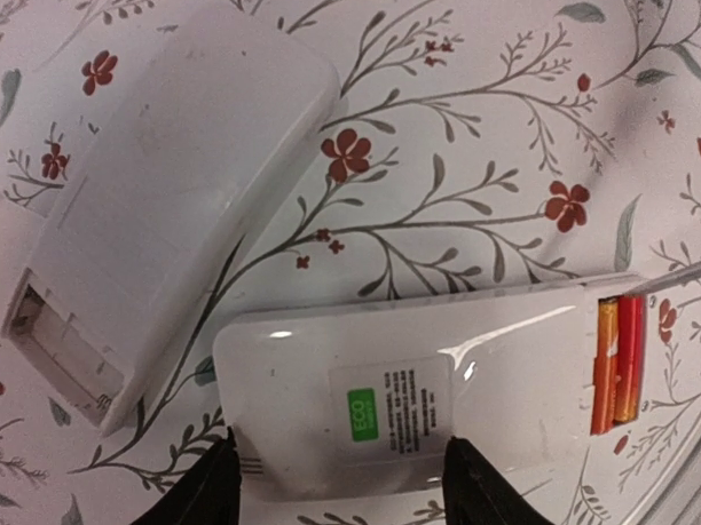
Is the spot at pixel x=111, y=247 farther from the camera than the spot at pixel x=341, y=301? no
